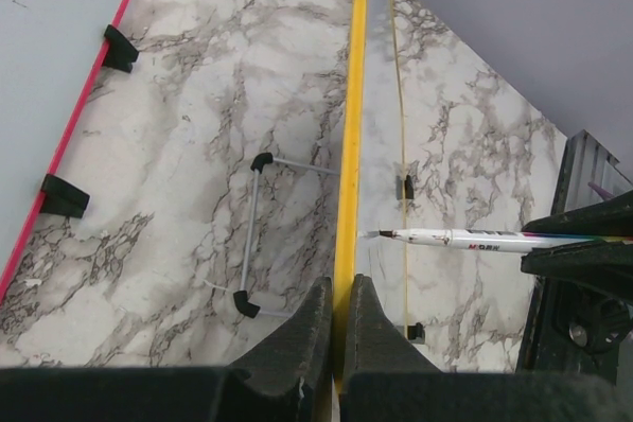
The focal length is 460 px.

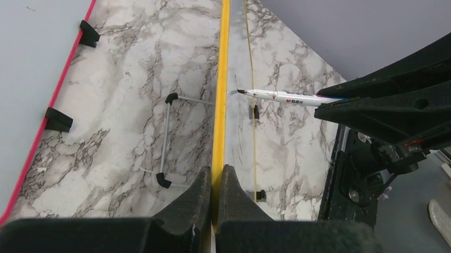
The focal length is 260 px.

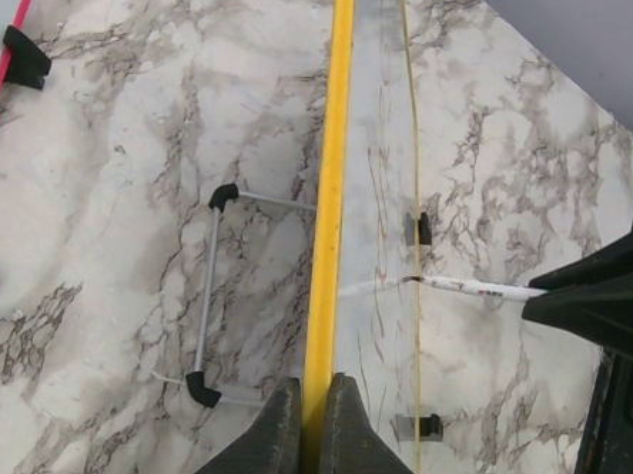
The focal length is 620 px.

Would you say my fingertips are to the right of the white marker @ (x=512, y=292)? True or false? False
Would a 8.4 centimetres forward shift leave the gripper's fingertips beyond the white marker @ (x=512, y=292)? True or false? False
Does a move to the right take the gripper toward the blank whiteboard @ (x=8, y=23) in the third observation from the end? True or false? False
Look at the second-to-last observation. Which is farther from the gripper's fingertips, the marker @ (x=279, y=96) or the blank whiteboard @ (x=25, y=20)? The blank whiteboard
